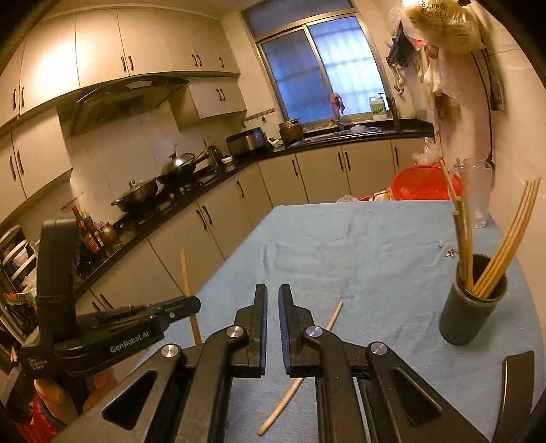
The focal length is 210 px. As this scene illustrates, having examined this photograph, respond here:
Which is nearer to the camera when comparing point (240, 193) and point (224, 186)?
point (224, 186)

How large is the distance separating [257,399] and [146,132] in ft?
5.901

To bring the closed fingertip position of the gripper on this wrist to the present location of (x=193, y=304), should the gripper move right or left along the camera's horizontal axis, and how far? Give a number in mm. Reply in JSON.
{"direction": "left", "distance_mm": 75}

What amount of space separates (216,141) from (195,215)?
120.3 centimetres

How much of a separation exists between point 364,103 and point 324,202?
3.688 feet

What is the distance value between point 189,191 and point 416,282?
1.264 m

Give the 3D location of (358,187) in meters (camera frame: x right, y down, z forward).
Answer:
(0.675, -0.363, 1.442)

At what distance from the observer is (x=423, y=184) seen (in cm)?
76.9

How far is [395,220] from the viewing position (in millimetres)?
447

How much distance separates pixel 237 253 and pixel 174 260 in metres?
0.664

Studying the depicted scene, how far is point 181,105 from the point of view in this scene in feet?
4.659

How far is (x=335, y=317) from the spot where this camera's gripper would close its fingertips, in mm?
212

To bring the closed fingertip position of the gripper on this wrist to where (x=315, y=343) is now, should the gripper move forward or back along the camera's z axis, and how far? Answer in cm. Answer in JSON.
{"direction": "back", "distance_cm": 5.5}

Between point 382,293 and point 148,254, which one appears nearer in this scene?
point 382,293

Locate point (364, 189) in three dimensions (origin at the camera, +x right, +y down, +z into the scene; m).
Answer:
(0.720, -0.345, 1.429)

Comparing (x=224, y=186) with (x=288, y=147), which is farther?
(x=288, y=147)

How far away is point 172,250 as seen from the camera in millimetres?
1029

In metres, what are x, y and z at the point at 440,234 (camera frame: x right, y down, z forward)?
(0.379, -0.004, 0.346)

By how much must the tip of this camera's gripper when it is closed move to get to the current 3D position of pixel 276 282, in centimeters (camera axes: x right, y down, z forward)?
(1.5, 5.5, 27.7)

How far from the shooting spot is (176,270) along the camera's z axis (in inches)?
41.29

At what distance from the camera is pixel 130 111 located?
1.098m

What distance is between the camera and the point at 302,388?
212 mm

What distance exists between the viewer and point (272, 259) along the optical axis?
47.5cm

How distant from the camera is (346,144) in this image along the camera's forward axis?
4.272 ft

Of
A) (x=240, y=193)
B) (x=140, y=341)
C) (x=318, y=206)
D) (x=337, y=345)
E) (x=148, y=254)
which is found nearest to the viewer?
(x=337, y=345)

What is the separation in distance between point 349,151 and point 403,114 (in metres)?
0.778

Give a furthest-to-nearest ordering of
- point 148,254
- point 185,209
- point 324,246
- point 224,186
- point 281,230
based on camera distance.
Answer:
point 224,186 → point 185,209 → point 148,254 → point 281,230 → point 324,246
